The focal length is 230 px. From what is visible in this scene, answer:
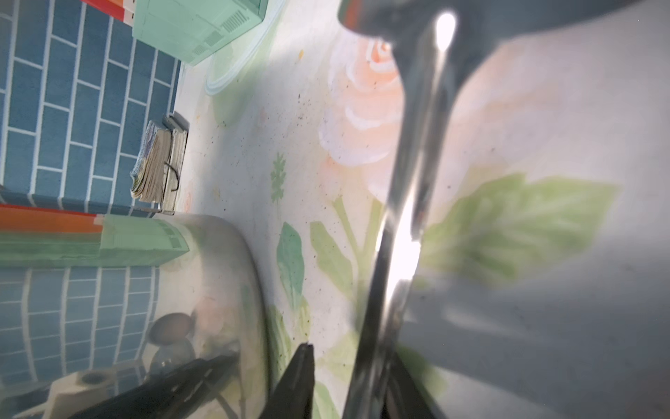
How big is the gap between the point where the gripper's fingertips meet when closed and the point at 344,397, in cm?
3.3

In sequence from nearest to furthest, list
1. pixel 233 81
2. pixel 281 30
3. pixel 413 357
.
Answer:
pixel 413 357
pixel 281 30
pixel 233 81

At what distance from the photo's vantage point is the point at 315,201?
143 mm

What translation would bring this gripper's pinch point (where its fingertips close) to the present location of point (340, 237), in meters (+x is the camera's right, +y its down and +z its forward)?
(0.001, -0.040, 0.030)

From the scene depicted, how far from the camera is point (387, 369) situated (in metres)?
0.076

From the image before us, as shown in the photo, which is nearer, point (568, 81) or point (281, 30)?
point (568, 81)

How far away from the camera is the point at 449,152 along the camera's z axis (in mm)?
88

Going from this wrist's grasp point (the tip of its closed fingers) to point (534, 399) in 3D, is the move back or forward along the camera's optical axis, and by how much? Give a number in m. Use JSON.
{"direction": "back", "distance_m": 0.031}

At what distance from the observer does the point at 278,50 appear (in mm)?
201

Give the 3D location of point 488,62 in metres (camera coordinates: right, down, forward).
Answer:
(0.052, -0.050, 0.082)

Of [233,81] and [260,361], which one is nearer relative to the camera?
[260,361]

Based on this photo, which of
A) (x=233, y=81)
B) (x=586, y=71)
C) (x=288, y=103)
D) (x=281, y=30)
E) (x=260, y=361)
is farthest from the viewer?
(x=233, y=81)

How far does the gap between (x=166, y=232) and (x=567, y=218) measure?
0.217 metres

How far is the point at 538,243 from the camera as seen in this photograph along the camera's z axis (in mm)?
68

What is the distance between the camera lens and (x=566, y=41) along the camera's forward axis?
68 mm

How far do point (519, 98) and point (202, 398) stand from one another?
0.603ft

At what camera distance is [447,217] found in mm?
86

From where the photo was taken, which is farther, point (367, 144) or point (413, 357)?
point (367, 144)

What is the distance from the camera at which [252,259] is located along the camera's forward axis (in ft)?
0.635

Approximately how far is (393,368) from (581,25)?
0.109 metres

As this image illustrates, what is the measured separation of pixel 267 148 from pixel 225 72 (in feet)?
0.603

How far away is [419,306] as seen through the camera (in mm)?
90

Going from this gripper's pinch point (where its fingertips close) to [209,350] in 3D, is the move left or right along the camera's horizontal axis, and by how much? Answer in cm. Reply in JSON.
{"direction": "left", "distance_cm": 7.6}

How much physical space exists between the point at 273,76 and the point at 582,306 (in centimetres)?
22.8

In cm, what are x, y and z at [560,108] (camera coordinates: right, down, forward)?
(6.4, -2.9, 6.7)

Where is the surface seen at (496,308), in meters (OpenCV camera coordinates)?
(0.049, 0.027, 0.073)

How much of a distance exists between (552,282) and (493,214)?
0.023 meters
